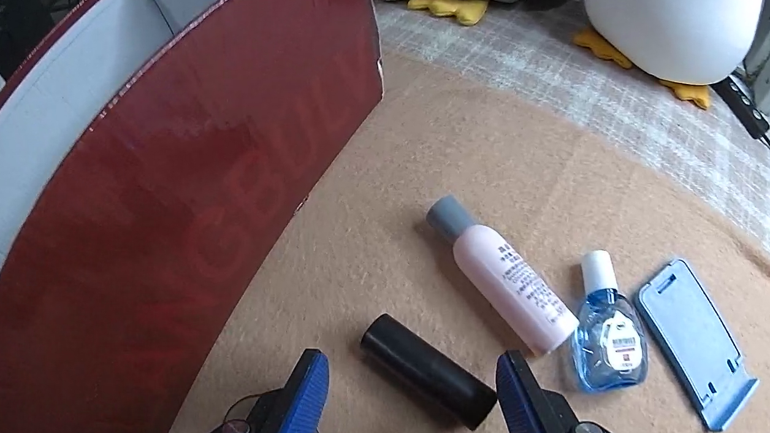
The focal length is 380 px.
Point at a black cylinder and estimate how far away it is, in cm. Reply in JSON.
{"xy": [428, 381], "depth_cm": 12.5}
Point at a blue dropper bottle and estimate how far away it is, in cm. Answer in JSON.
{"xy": [609, 338], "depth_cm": 12.3}
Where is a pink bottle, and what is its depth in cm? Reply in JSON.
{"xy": [501, 283], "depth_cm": 13.2}
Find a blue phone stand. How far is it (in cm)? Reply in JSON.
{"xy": [694, 344], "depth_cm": 12.9}
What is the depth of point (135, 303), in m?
0.097
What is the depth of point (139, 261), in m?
0.093
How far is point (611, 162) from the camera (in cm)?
17.0
